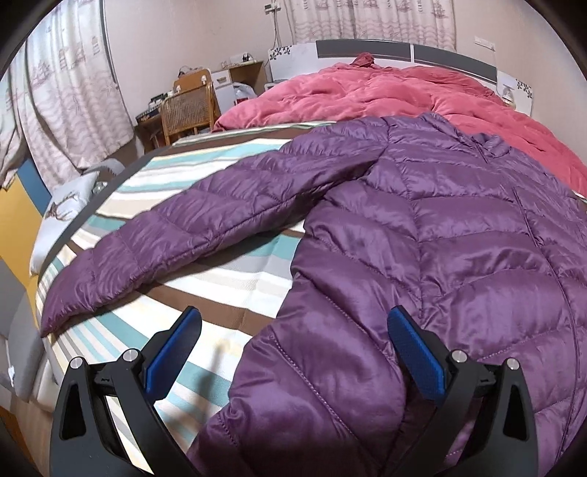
The range from the camera to the wicker chair at (187,109) is 1.06 m.
The z-distance from the camera to point (343,108) is 0.48 m.
Along the camera's viewing axis, the pink-red duvet at (385,91) is 0.55 m out.
In the real scene, the striped bed sheet at (228,278) and point (434,335) are separated by 0.15 m, point to point.
The striped bed sheet at (228,278) appears at a camera distance of 0.17 m.
The depth of point (386,229) is 0.15 m.
Measured from the camera, point (238,436) is 0.07 m away.
